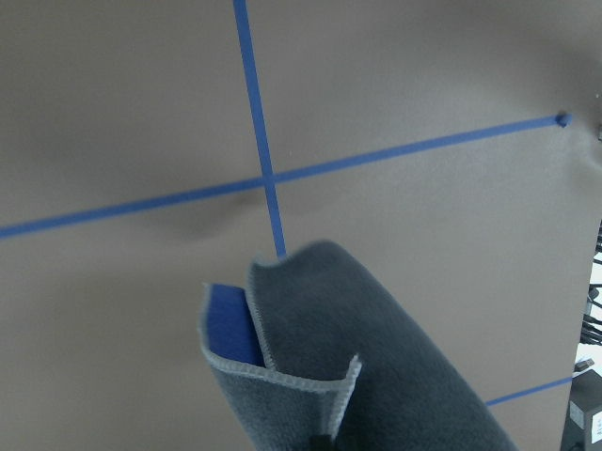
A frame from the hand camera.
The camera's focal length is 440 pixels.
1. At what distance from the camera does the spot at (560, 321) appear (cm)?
60.1cm
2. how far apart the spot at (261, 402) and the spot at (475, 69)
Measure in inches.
14.7in
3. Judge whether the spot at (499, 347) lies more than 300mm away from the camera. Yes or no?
yes
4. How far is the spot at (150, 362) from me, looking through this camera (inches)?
18.4in
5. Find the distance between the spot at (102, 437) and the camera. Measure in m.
0.491m
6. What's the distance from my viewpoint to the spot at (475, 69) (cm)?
42.6cm
